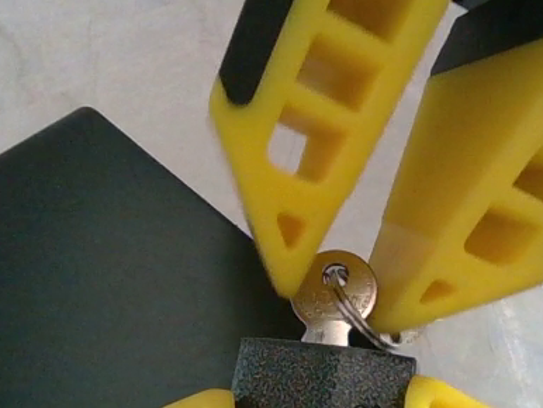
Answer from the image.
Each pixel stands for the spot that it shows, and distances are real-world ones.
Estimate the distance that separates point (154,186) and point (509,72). about 3.4 inches
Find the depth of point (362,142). about 3.3 inches
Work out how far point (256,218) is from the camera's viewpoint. about 3.5 inches
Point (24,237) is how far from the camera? about 5.2 inches
